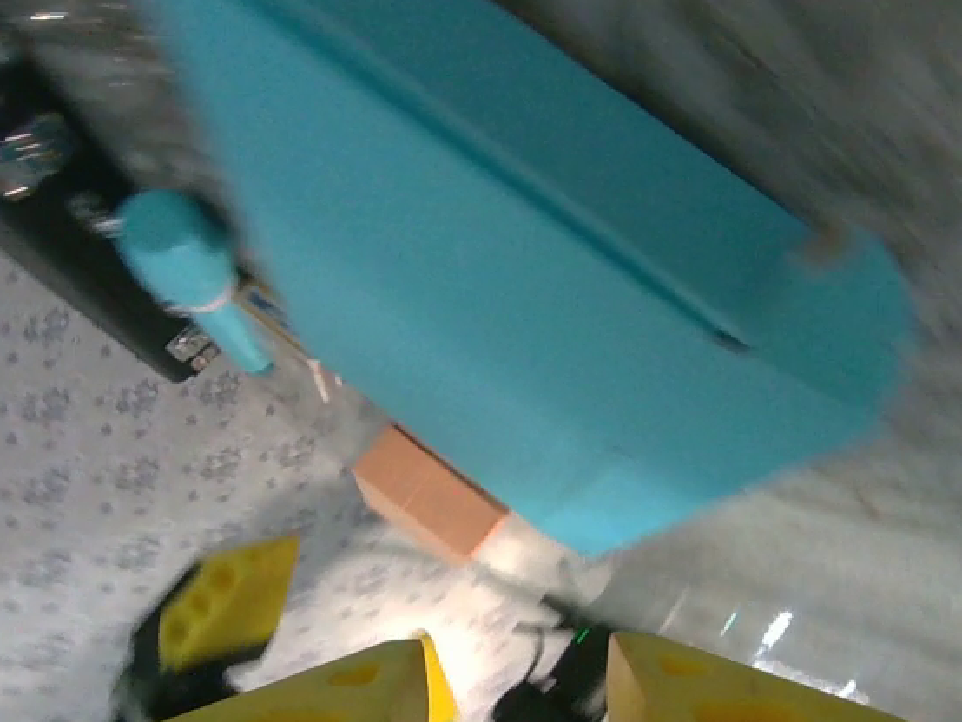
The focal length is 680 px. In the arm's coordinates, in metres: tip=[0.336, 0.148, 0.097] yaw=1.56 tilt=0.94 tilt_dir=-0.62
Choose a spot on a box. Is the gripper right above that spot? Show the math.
Box: at (414, 490)
Going straight down, the gripper lands at: (731, 372)
Offset right in the picture ≈ -0.135 m
Offset up in the picture ≈ -0.345 m
Picture right, in the arm's axes = (cos(yaw), sin(yaw)) = (cos(1.56), sin(1.56)) = (0.011, 1.000)
Picture up, in the arm's axes = (-sin(yaw), cos(yaw)) = (-1.000, 0.011)
Move = offset right * picture right + offset up * picture up = -0.135 * (0.011, 1.000) + (-0.345) * (-1.000, 0.011) = (0.344, -0.139) m
Goal = tip + move = (0.336, 0.148) + (0.344, -0.139) = (0.680, 0.009) m
Distance to move = sqrt(0.344^2 + (-0.139)^2) = 0.371 m
Lined up (within 0.02 m)? 0.371 >= 0.02, so no
